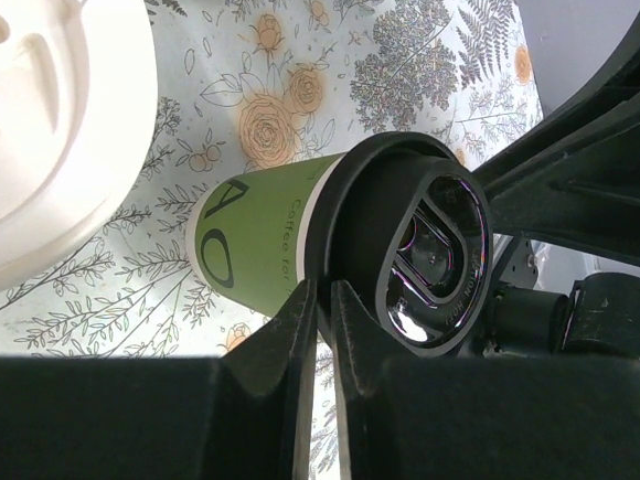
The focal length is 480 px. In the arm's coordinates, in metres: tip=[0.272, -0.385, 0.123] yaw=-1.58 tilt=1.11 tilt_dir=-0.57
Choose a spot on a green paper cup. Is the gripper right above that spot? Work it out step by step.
Green paper cup: at (249, 215)
Spot straight below the gripper: (320, 282)
Gap right in the image: about 0.007 m, after correcting for the viewing angle (in raw pixels, the point is left of the landing spot)
Gap up in the image: about 0.021 m
Image right, in the arm's axes = (cos(yaw), sin(yaw)) = (cos(-1.58), sin(-1.58)) = (-0.009, -1.000)
Image up, in the arm's axes = (-sin(yaw), cos(yaw)) = (1.000, -0.009)
Move = gap right * image right + gap up * image up = 0.007 * (-0.009, -1.000) + 0.021 * (1.000, -0.009) = (0.021, -0.007) m
Target = tip + move = (0.272, -0.385) + (0.021, -0.007) = (0.293, -0.392) m
Length of the move = sqrt(0.021^2 + (-0.007)^2) = 0.022 m
Lined up (within 0.02 m)? 0.022 >= 0.02, so no
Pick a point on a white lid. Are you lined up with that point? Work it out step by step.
White lid: at (9, 80)
Spot straight below the gripper: (320, 282)
Gap right in the image: about -0.085 m
Gap up in the image: about 0.045 m
Image right, in the arm's axes = (cos(yaw), sin(yaw)) = (cos(-1.58), sin(-1.58)) = (-0.009, -1.000)
Image up, in the arm's axes = (-sin(yaw), cos(yaw)) = (1.000, -0.009)
Move = gap right * image right + gap up * image up = -0.085 * (-0.009, -1.000) + 0.045 * (1.000, -0.009) = (0.046, 0.085) m
Target = tip + move = (0.272, -0.385) + (0.046, 0.085) = (0.318, -0.300) m
Length of the move = sqrt(0.046^2 + 0.085^2) = 0.097 m
Lined up (within 0.02 m)? 0.097 >= 0.02, so no
